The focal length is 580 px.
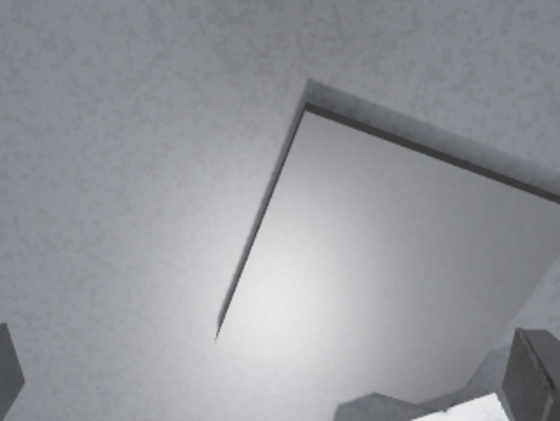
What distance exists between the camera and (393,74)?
187 millimetres

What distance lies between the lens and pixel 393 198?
197mm

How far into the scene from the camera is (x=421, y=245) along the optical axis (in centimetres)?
20.5

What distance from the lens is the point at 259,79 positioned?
190mm

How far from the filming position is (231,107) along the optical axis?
0.195m

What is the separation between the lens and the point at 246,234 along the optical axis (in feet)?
0.715

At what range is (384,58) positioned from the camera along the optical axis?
0.605ft

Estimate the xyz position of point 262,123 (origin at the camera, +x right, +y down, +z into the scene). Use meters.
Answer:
(-0.006, -0.029, 0.197)

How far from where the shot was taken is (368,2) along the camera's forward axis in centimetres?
17.7

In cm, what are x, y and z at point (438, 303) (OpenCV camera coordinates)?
(6.1, 3.5, 21.7)

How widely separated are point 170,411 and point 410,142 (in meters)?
0.165
